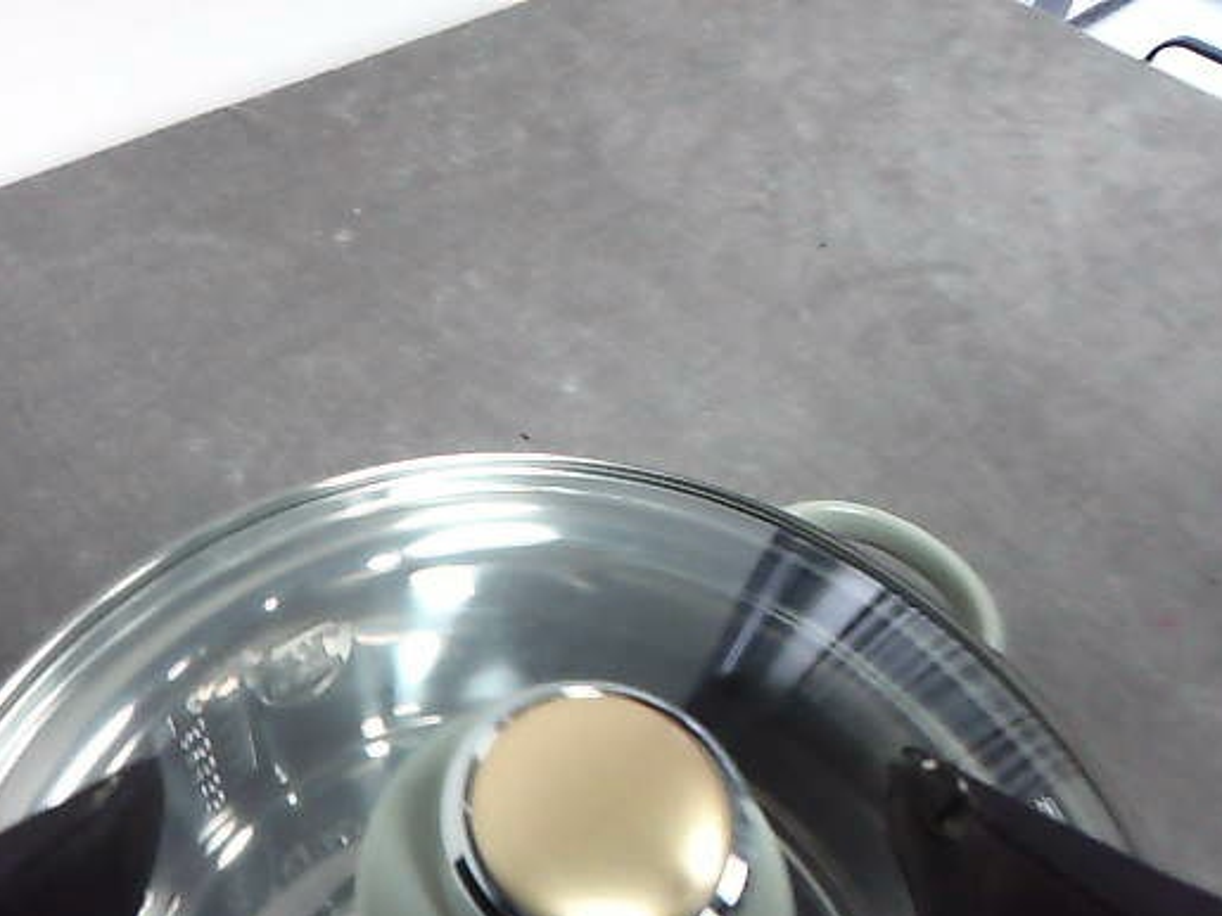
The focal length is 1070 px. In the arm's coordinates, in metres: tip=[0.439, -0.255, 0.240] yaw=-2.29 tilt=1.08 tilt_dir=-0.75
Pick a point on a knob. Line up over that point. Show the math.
Knob: pixel (575, 902)
Where the gripper would land: (517, 888)
Gap right in the image ≈ 0.008 m
Gap up in the image ≈ -0.002 m
Image right, in the arm's axes = (cos(yaw), sin(yaw)) = (cos(-2.29), sin(-2.29)) = (-0.659, -0.752)
Image up, in the arm's axes = (-sin(yaw), cos(yaw)) = (0.752, -0.659)
Move = gap right × image right + gap up × image up = 0.008 × (-0.659, -0.752) + (-0.002) × (0.752, -0.659) = (-0.007, -0.005) m
New position = tip + move = (0.439, -0.255) + (-0.007, -0.005) = (0.432, -0.260) m
Distance to move = √((-0.007)² + (-0.005)²) = 0.009 m
Lined up to begin with (within 0.02 m)? 0.009 < 0.02, so yes
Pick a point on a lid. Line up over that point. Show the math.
Lid: pixel (349, 644)
Where the gripper would land: (517, 888)
Gap right in the image ≈ -0.038 m
Gap up in the image ≈ 0.094 m
Image right, in the arm's axes = (cos(yaw), sin(yaw)) = (cos(-2.29), sin(-2.29)) = (-0.659, -0.752)
Image up, in the arm's axes = (-sin(yaw), cos(yaw)) = (0.752, -0.659)
Move = gap right × image right + gap up × image up = -0.038 × (-0.659, -0.752) + 0.094 × (0.752, -0.659) = (0.096, -0.033) m
New position = tip + move = (0.439, -0.255) + (0.096, -0.033) = (0.535, -0.288) m
Distance to move = √(0.096² + (-0.033)²) = 0.102 m
Lined up to begin with (within 0.02 m)? 0.102 ≥ 0.02, so no
